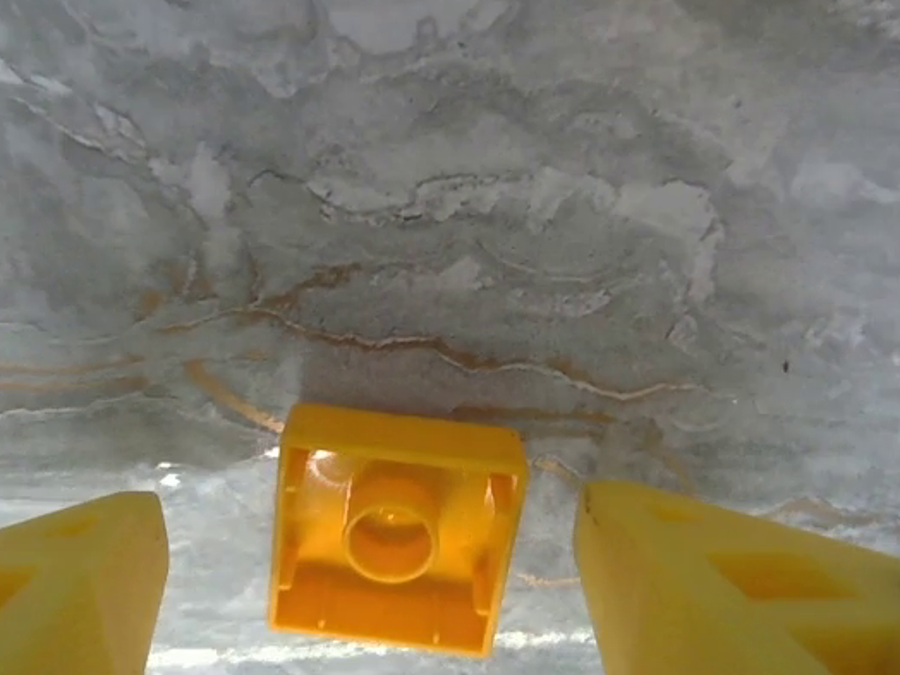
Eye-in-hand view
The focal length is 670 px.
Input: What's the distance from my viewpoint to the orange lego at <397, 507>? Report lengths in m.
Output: ~0.085 meters.
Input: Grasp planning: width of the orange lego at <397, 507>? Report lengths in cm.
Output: ~3.1 centimeters.
